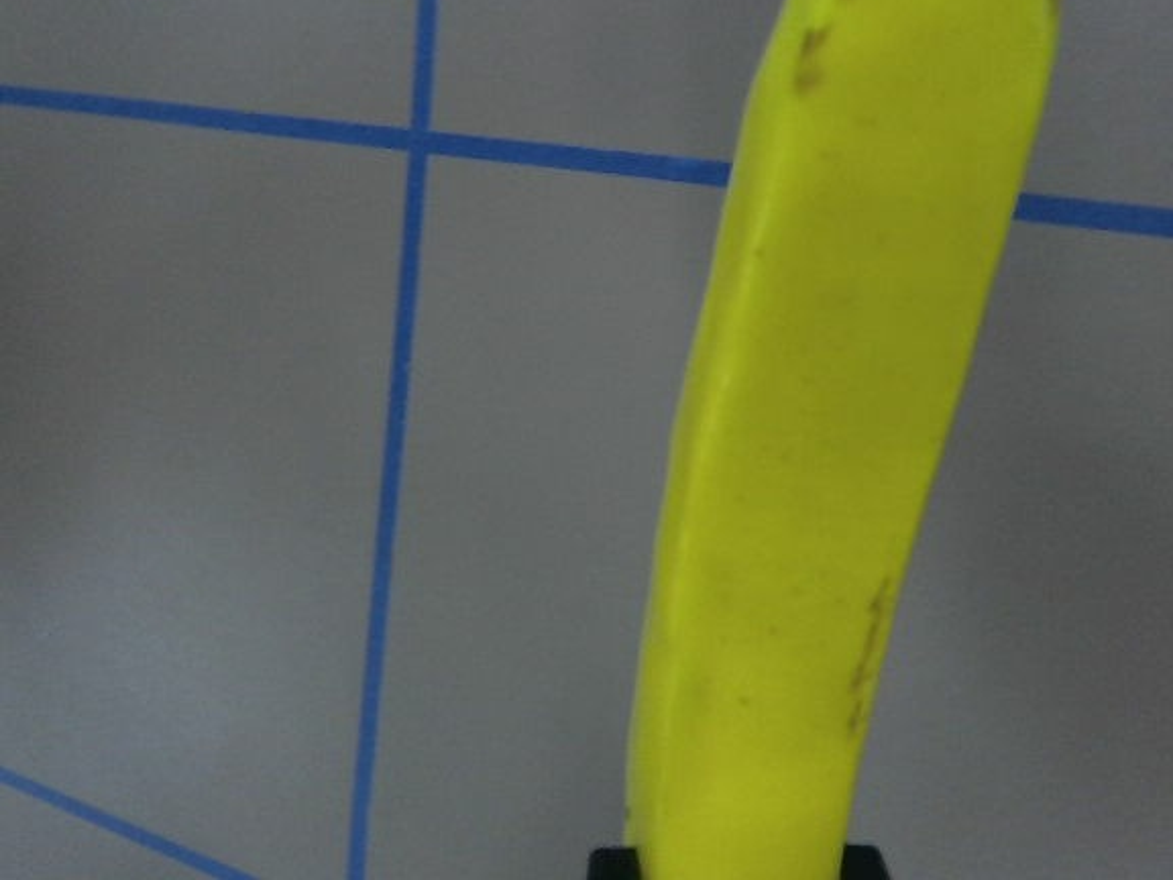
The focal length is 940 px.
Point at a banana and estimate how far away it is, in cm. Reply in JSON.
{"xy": [899, 90], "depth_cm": 9.3}
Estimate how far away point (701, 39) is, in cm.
37.4
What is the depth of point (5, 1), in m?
0.497
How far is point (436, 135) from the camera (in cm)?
41.8
